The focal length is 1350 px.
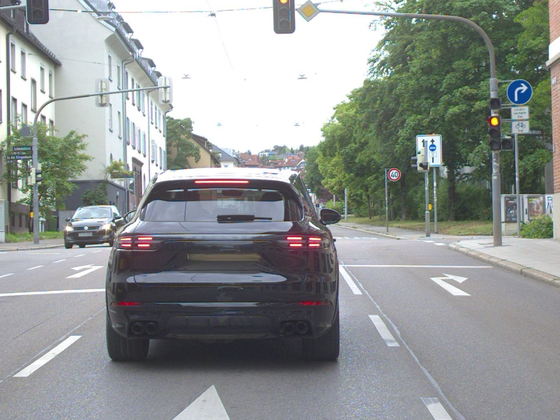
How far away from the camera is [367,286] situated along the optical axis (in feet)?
67.2

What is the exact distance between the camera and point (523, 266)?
80.6 feet

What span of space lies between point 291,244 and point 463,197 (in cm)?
6316

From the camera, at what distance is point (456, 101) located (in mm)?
53910

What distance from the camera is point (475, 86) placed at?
2262 inches

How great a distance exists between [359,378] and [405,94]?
1924 inches

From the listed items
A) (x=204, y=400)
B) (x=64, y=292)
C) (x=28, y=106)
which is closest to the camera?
(x=204, y=400)

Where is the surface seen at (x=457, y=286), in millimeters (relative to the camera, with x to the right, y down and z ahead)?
(2732, 1174, 20775)

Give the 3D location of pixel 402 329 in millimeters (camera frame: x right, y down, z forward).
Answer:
(1312, 1273, 14425)

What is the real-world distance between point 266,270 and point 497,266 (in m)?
16.6

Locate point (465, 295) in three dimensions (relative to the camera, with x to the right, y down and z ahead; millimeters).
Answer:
(2636, 1206, 19174)

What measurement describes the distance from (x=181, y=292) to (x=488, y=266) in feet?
54.8

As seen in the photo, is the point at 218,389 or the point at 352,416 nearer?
the point at 352,416

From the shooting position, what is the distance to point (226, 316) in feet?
34.5

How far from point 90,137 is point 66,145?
1.29 metres

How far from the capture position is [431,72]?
55.9 meters

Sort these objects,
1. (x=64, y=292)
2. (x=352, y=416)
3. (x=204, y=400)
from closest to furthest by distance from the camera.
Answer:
(x=352, y=416) < (x=204, y=400) < (x=64, y=292)

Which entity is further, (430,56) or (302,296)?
(430,56)

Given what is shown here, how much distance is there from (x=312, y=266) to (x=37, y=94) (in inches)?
2456

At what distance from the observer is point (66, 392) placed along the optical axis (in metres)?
9.99

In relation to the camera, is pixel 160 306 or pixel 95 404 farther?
pixel 160 306

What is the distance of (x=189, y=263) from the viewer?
1056 cm

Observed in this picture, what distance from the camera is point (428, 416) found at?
9.06 meters
